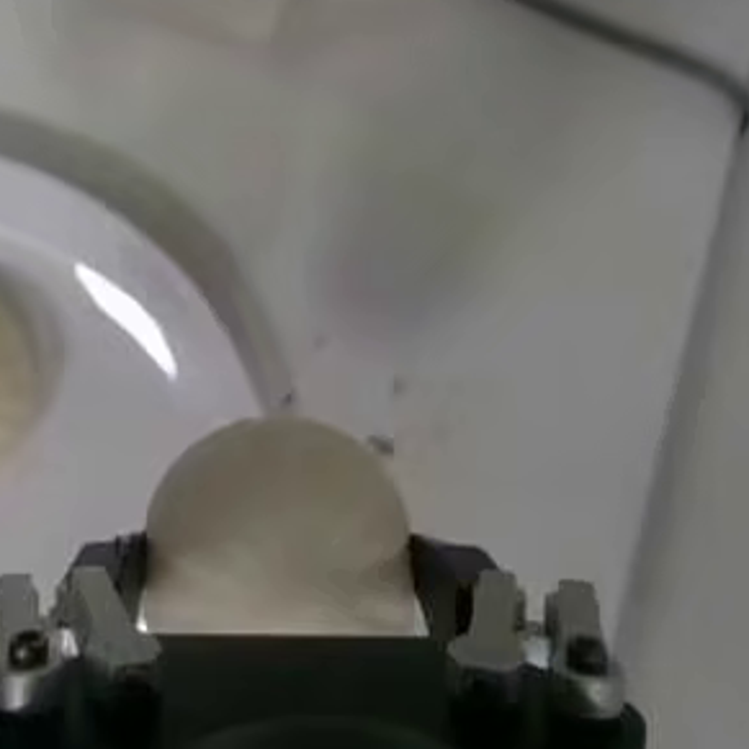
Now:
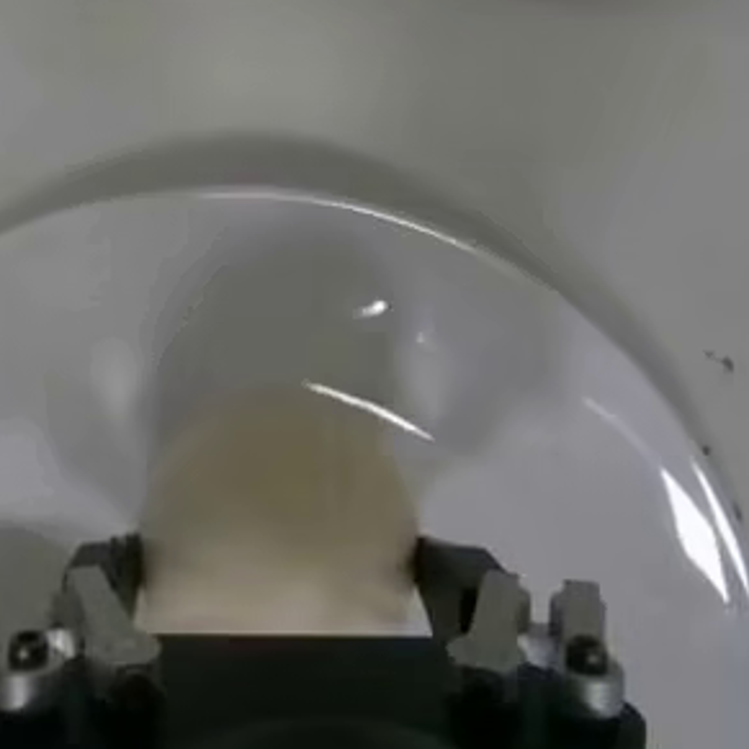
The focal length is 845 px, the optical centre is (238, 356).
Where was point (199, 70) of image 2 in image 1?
out of view
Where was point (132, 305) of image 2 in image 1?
out of view
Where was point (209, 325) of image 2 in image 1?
out of view
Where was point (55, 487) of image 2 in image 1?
out of view
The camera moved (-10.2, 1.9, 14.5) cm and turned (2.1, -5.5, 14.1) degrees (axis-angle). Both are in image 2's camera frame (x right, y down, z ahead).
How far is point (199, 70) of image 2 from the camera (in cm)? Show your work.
Same point in image 1: out of view, so can't triangulate
Depth by eye ~ 26.0 cm
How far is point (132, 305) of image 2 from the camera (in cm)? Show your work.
Same point in image 1: out of view, so can't triangulate
Depth by eye ~ 23.4 cm
